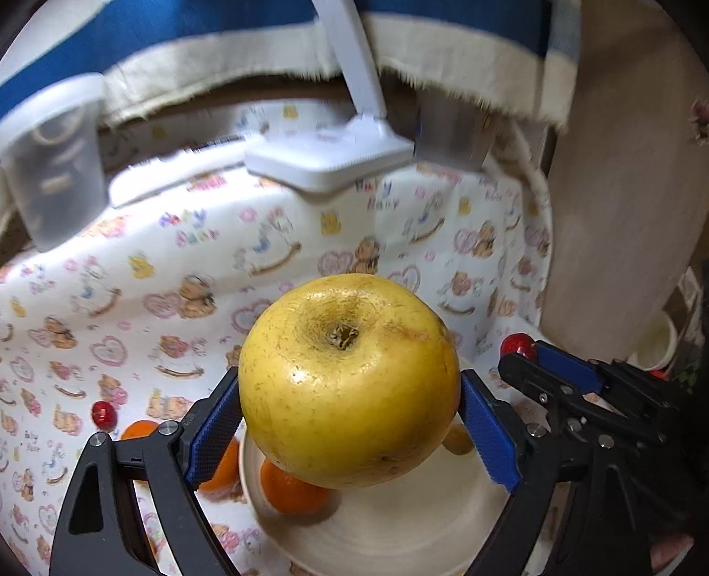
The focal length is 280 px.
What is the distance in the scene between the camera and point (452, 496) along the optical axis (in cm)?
14.7

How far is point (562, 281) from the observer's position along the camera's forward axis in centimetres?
27.3

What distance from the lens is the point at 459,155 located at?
236mm

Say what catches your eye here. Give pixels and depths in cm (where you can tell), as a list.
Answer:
- red apple (518,344): 14.7 cm
- orange (292,490): 12.0 cm
- clear plastic tub (55,171)
- small red fruit (104,414)
- large yellow apple (349,390): 7.6 cm
- cream plate (397,531): 12.9 cm

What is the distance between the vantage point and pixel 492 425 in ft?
0.246

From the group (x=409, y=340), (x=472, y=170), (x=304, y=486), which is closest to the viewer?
(x=409, y=340)

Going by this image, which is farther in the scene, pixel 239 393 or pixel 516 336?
pixel 516 336

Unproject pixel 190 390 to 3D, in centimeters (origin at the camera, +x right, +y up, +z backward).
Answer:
(-13.8, -8.6, -19.5)

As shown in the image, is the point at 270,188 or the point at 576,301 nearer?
the point at 270,188

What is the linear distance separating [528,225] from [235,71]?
354 mm

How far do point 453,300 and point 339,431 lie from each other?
0.219 meters

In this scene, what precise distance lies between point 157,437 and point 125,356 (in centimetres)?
16.5

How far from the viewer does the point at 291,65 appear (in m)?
0.192

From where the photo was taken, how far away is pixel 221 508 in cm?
13.1

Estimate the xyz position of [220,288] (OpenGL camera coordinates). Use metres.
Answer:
(-0.093, 0.000, -0.179)

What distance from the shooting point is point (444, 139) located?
0.230 metres

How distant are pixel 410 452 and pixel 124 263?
0.613 ft

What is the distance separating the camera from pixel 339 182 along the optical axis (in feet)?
0.551
